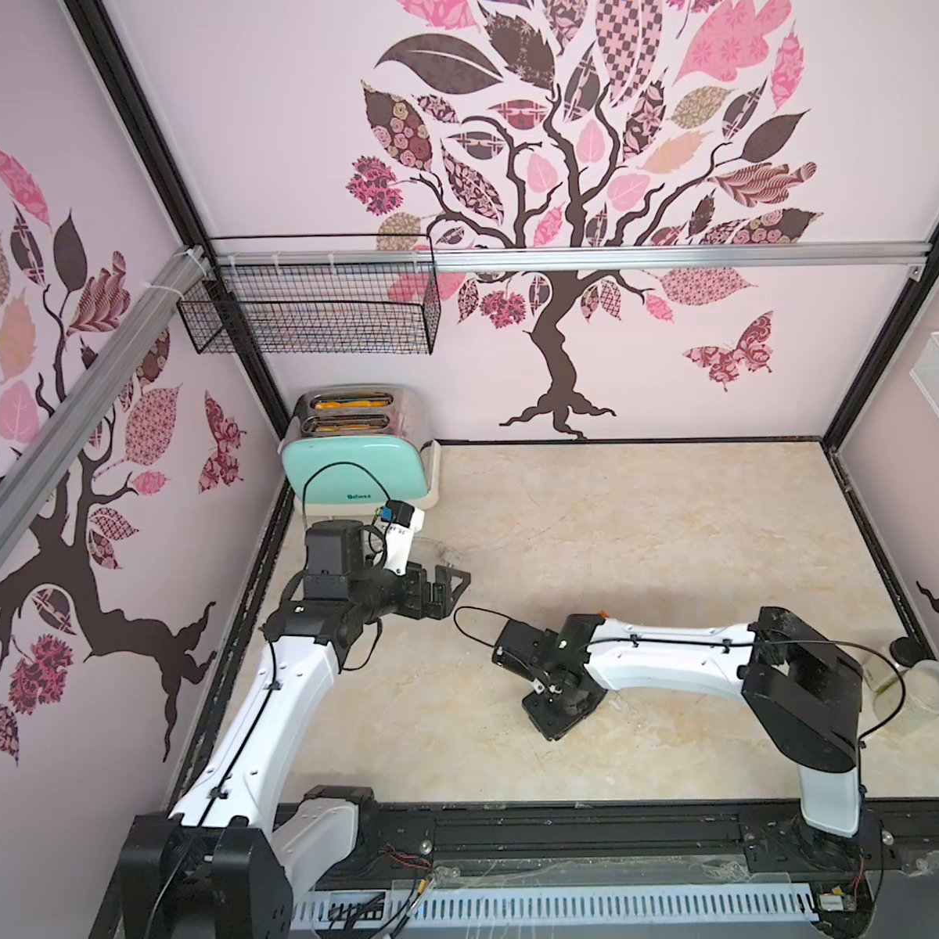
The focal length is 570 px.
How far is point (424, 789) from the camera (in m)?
0.805
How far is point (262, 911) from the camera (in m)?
0.406
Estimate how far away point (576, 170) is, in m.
0.859
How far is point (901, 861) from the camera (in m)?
0.734
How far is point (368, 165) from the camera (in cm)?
84.7
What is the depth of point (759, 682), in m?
0.471
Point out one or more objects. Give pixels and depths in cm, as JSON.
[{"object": "black wire basket", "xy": [379, 289], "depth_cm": 95.0}, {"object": "white slotted cable duct", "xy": [789, 904], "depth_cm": 71.3}]
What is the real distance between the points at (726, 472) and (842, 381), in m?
0.305
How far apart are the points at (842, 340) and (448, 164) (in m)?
0.791
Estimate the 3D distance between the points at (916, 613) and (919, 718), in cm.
29.5
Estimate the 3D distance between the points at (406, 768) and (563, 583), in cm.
38.8
